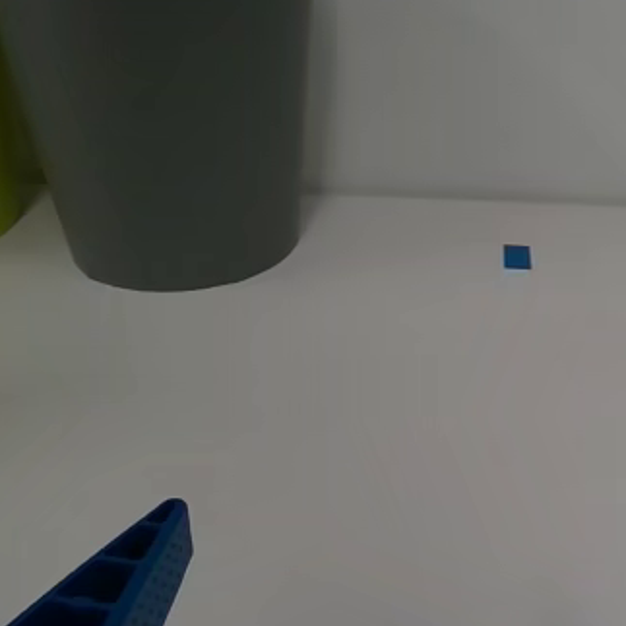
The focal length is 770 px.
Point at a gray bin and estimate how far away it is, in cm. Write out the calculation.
Position in the image: (159, 84)
Opposite edges: (17, 87), (302, 94)
Size in pixels = √((302 − 17)² + (94 − 87)²) = 285 px
Actual size ≈ 17.1 cm
Distance = focal length × actual size / size in pixels = 770 × 17.1 / 285 = 46.2 cm
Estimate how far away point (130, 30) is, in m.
0.408
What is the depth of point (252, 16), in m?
0.419
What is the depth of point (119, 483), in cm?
35.2
